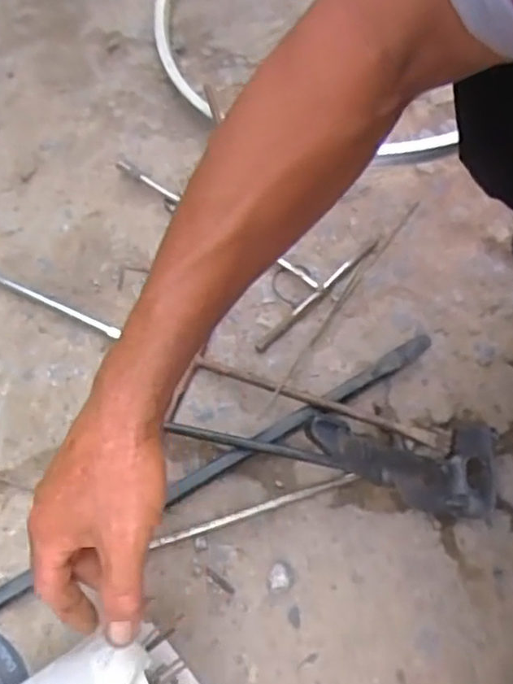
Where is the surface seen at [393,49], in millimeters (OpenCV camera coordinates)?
(65, -138, 291)

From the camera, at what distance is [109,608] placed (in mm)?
343

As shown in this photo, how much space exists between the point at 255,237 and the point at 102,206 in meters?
0.397

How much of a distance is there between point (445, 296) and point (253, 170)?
15.47 inches

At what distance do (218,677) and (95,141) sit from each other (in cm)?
56.4

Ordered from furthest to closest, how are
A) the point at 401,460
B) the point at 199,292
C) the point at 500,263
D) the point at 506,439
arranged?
1. the point at 500,263
2. the point at 506,439
3. the point at 401,460
4. the point at 199,292

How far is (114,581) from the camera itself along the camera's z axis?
339 mm

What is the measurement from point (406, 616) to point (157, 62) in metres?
0.672

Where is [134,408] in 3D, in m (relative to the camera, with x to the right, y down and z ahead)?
(-0.066, 0.035, 0.336)

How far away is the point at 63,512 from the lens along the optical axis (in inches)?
13.54

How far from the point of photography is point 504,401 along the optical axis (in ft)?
1.995

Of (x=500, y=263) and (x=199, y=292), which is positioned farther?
(x=500, y=263)

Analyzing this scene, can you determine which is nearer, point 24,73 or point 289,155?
point 289,155

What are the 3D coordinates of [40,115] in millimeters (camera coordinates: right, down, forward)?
(-264, -276, 734)

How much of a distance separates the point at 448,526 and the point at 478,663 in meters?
0.100

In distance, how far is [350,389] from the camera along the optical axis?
0.588 meters

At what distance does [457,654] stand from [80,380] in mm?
386

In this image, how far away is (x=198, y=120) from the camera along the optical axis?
29.54 inches

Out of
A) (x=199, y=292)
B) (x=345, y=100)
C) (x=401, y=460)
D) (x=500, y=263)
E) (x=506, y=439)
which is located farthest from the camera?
(x=500, y=263)

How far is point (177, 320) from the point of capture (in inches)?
13.05

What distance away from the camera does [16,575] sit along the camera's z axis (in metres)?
0.515

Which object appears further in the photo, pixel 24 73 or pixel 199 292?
pixel 24 73

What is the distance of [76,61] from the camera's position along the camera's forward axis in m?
0.776
